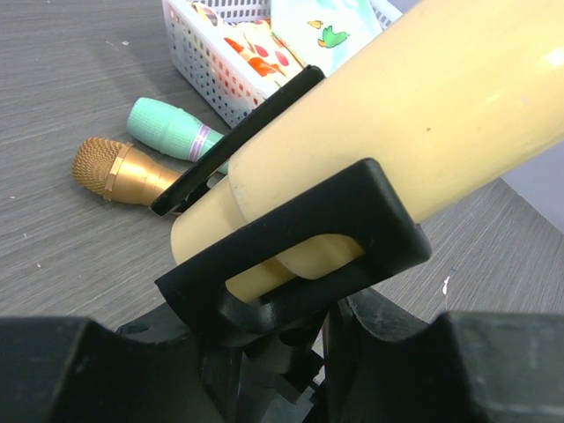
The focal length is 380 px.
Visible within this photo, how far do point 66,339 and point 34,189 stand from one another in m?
0.316

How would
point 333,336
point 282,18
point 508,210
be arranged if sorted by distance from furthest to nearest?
point 508,210
point 282,18
point 333,336

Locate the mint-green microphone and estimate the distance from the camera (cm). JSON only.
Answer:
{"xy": [166, 129], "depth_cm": 33.8}

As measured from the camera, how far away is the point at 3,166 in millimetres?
300

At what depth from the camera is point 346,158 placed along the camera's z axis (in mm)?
66

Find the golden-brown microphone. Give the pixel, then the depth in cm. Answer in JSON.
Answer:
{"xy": [116, 170], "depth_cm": 28.6}

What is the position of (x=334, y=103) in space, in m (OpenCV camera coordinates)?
(0.009, -0.019, 0.067)

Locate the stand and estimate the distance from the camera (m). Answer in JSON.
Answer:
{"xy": [301, 246], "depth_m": 0.067}

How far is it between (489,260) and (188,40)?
0.424 metres

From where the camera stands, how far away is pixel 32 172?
30.7 centimetres

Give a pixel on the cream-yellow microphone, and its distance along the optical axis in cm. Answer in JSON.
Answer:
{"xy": [443, 114], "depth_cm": 6.0}

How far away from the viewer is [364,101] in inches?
2.54

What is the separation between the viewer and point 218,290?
7.1 cm

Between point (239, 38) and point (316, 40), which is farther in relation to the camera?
point (316, 40)

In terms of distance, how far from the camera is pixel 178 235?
0.266 ft

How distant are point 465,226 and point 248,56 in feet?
1.098

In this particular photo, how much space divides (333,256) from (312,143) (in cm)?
2.0

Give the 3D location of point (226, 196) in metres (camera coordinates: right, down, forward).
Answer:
(-0.011, -0.003, 0.077)

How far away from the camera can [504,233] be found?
1.644 ft

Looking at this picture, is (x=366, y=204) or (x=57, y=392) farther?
(x=366, y=204)

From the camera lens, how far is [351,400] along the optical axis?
78 millimetres
